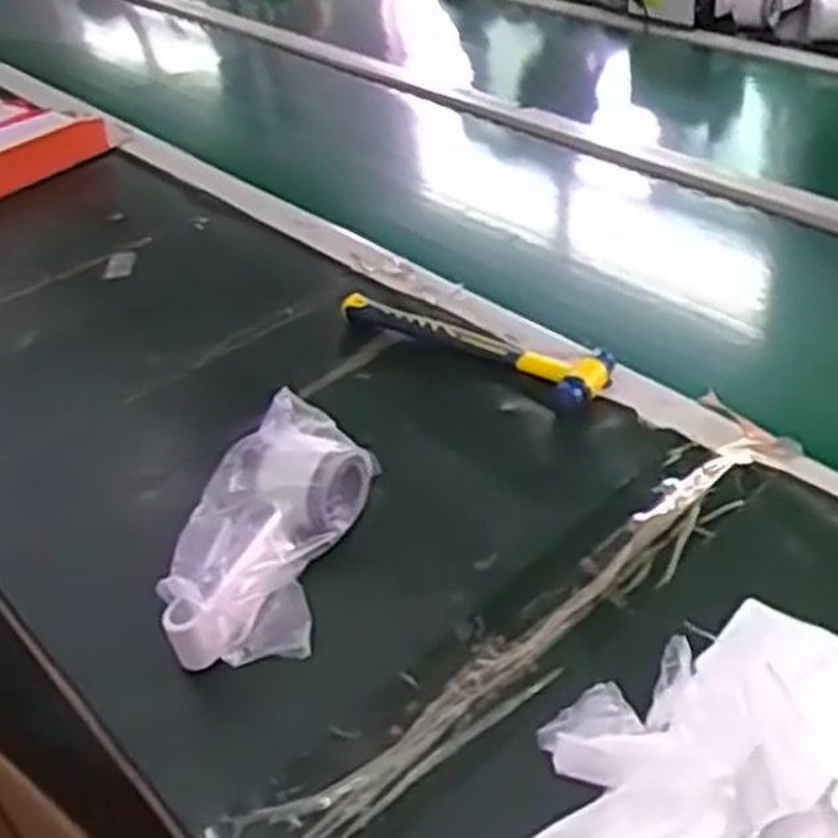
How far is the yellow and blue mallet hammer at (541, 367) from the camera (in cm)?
81.2
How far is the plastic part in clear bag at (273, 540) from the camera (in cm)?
62.5
